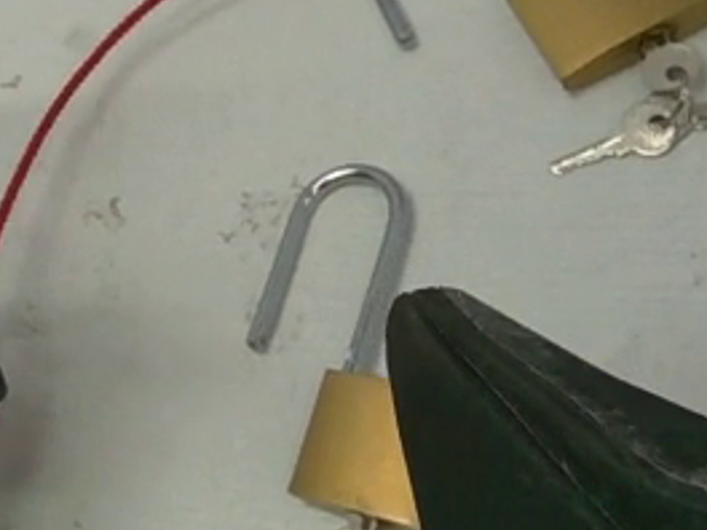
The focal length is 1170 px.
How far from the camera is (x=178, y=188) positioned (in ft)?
1.567

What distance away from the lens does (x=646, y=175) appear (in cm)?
42.7

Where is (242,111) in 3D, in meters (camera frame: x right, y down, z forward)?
(-0.047, -0.064, 0.484)

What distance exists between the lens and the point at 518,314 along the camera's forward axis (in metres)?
0.420

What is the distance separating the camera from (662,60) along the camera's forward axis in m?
0.435

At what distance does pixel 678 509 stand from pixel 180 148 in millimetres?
416

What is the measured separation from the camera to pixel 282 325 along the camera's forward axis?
44.1cm

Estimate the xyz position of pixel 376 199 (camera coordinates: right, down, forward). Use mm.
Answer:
(7, -25, 451)

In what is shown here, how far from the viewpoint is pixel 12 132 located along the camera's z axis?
0.514 metres

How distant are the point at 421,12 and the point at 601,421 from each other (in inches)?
15.51

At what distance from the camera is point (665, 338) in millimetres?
404

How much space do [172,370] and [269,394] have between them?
41mm

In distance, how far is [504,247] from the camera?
43.0 cm

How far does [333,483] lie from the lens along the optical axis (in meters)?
0.397

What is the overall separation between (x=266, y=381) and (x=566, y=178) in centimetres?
12.9

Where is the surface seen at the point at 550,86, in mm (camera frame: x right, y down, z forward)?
(70, -67, 450)

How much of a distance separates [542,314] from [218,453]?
0.405 feet

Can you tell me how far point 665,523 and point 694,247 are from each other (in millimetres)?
340
